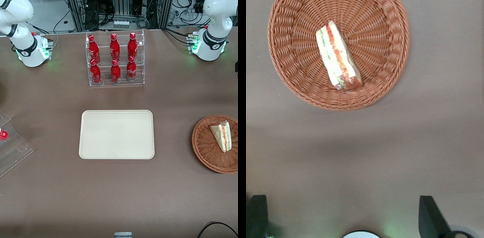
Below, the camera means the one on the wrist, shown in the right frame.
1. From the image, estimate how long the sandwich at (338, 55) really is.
13.9 cm.
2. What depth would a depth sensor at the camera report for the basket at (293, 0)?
53.7 cm.
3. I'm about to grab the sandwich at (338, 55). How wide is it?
5.3 cm.
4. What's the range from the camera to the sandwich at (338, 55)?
50.7 cm.
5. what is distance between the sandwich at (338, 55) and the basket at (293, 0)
16.0 cm.
